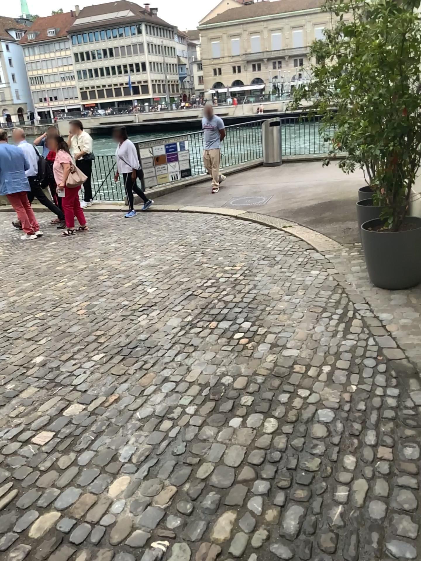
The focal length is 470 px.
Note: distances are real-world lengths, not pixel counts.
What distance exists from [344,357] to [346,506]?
125cm

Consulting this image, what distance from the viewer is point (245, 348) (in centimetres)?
328

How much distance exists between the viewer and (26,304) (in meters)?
4.47

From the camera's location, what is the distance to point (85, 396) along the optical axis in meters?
2.84

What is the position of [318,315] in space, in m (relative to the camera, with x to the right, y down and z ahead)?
(0.86, 0.33, 3.70)

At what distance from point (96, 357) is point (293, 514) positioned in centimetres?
187

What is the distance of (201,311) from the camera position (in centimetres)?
396

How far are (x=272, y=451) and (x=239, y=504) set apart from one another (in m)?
0.36

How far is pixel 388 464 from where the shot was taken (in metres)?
2.13

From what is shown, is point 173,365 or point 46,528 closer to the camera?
point 46,528

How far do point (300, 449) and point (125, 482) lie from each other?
846 millimetres

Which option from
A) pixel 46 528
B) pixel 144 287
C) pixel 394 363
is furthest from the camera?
pixel 144 287

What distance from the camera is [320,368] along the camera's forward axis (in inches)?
116

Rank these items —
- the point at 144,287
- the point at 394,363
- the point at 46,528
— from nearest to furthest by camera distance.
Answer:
1. the point at 46,528
2. the point at 394,363
3. the point at 144,287

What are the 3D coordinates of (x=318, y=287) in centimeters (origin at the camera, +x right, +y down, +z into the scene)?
(99, 12, 427)

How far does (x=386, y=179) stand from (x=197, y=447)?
274cm

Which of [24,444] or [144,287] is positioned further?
[144,287]

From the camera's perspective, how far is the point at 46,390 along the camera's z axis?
9.69 feet

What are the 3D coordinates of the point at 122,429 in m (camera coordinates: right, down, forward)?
(-0.47, 0.84, 2.51)

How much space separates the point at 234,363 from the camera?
3.08 m

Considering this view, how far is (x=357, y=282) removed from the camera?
4.28 m

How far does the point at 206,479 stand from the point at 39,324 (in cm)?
241

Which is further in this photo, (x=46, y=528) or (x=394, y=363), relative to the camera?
(x=394, y=363)
